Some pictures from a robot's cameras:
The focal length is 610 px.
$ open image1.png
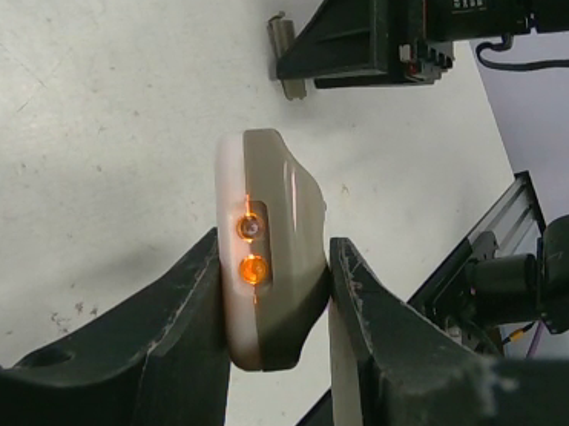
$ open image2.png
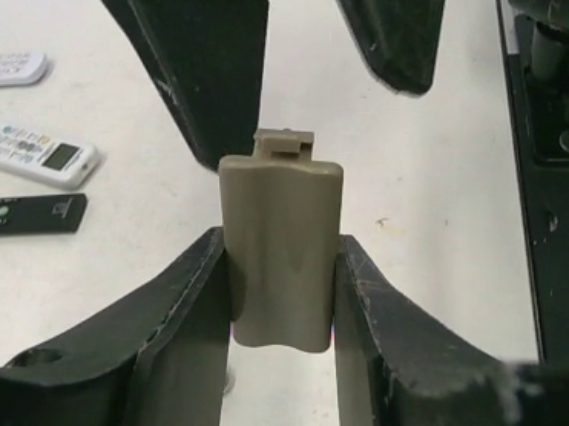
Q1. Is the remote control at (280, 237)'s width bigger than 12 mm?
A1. Yes

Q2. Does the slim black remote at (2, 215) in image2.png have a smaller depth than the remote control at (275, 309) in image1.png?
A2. No

